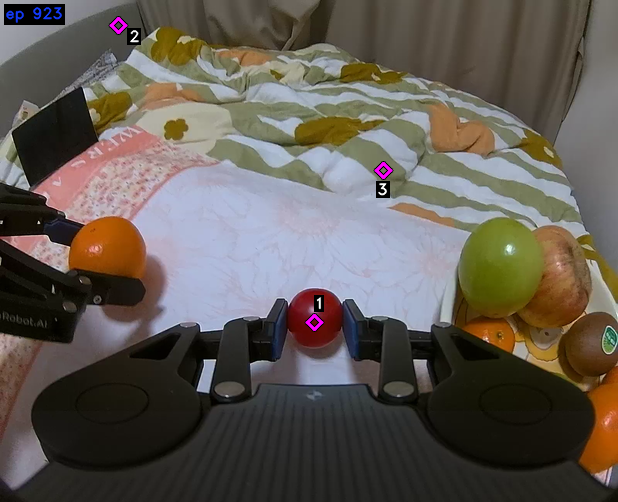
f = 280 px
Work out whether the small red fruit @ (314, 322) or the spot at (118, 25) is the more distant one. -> The spot at (118, 25)
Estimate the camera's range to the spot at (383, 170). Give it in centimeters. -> 52 cm
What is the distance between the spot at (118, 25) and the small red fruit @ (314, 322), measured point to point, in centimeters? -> 169 cm
